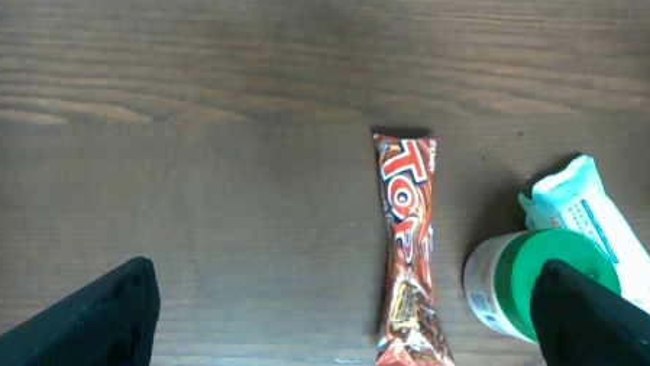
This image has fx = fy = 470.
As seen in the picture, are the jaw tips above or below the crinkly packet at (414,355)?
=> above
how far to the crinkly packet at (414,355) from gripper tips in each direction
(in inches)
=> right: 2 inches, down: 7 inches, forward: 5 inches
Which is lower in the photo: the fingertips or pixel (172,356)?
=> pixel (172,356)
